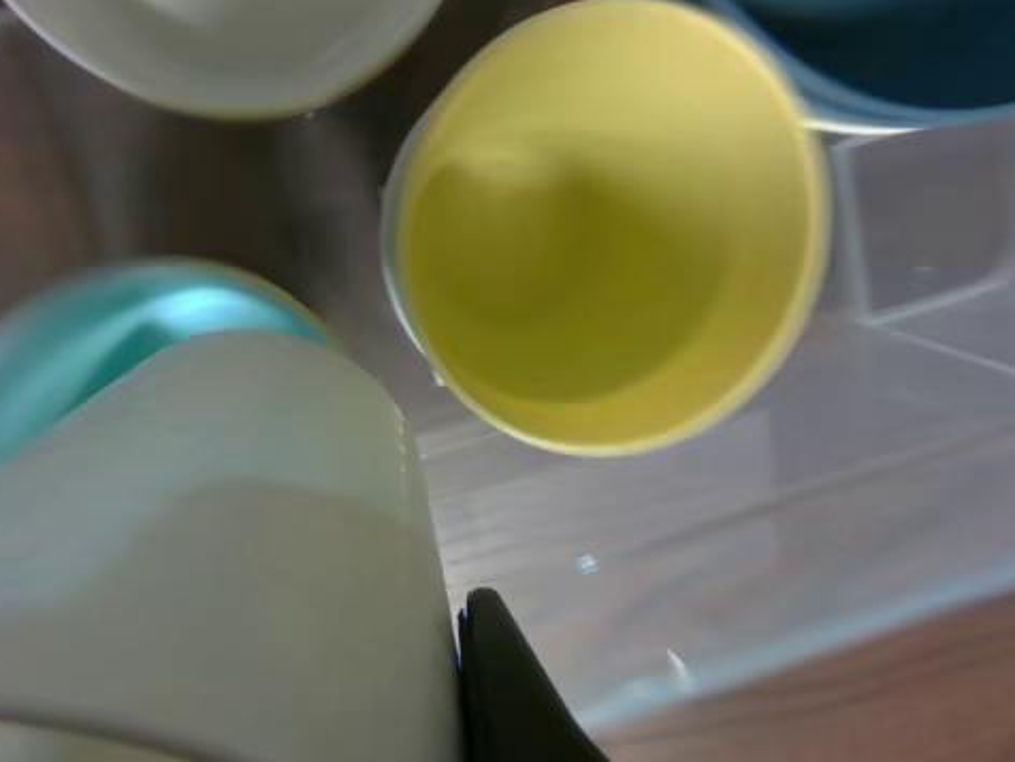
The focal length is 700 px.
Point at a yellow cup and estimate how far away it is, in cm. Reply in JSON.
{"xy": [600, 216], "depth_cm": 19.2}
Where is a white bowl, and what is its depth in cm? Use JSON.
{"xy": [218, 26], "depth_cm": 19.8}
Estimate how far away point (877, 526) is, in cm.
29.1
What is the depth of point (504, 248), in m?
0.207
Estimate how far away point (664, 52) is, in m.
0.123
